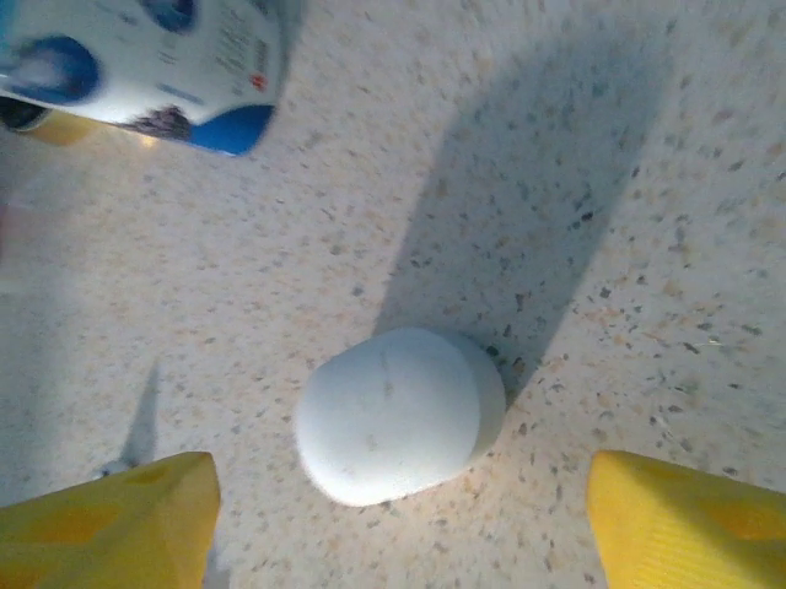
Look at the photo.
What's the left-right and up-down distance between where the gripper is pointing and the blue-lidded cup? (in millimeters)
left by 75 mm; up by 73 mm
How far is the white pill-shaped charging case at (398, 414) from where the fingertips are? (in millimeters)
26 mm
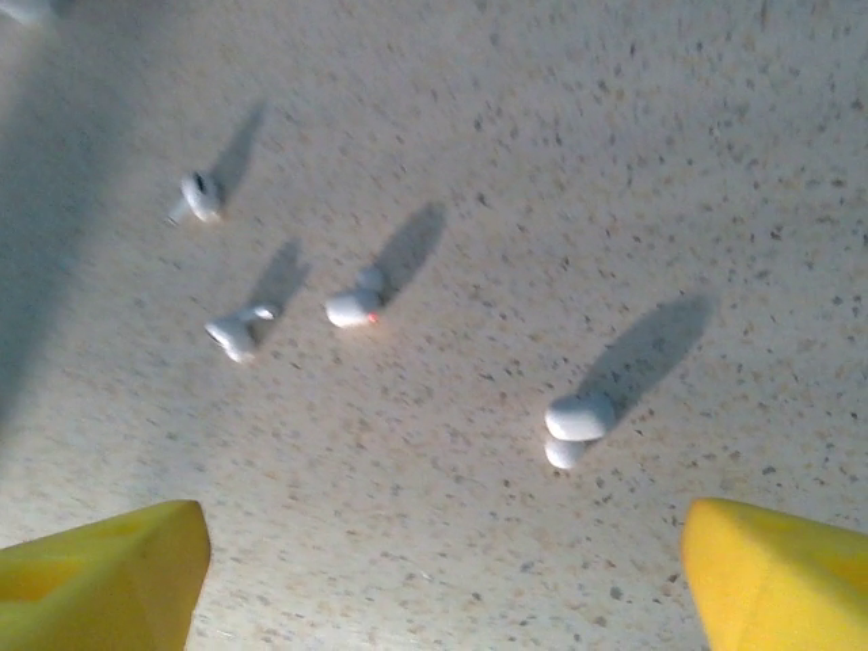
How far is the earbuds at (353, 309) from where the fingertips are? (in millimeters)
125 mm
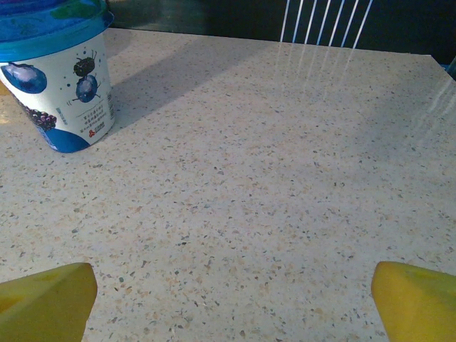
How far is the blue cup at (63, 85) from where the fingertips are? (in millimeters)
179 mm
